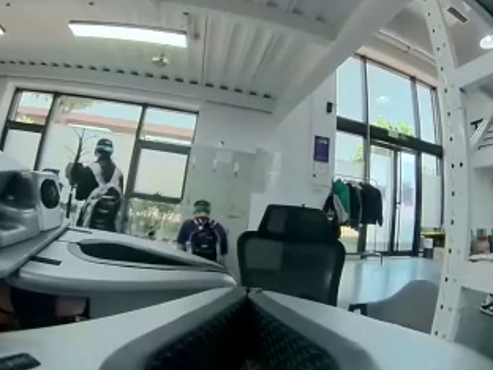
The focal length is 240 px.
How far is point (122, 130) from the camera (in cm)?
358.2
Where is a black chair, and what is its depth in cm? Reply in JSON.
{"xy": [289, 266], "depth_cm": 104.6}
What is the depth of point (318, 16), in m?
2.001
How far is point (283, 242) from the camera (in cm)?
109.0
